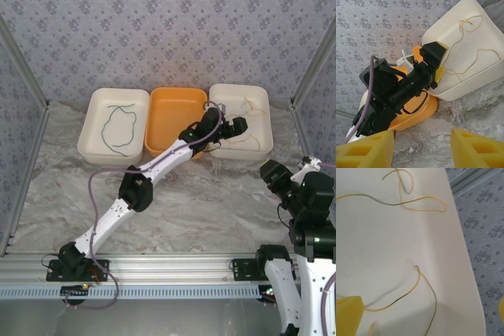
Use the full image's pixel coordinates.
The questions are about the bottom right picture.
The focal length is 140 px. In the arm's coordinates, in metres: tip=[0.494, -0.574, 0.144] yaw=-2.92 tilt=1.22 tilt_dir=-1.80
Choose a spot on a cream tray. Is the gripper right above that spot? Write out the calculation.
Cream tray: pixel (457, 273)
Going straight down, the gripper lands at: (359, 315)
Offset right in the image ≈ 0.127 m
Offset up in the image ≈ 0.077 m
Image right, in the arm's axes = (cos(yaw), sin(yaw)) = (cos(-2.92), sin(-2.92)) = (-0.976, -0.220)
Image up, in the arm's axes = (-sin(yaw), cos(yaw)) = (0.220, -0.976)
Move = offset right × image right + offset up × image up = 0.127 × (-0.976, -0.220) + 0.077 × (0.220, -0.976) = (-0.107, -0.103) m
Target = tip + move = (0.494, -0.574) + (-0.107, -0.103) = (0.387, -0.677) m
Distance to move = √((-0.107)² + (-0.103)²) = 0.149 m
Lined up (within 0.02 m)? 0.149 ≥ 0.02, so no
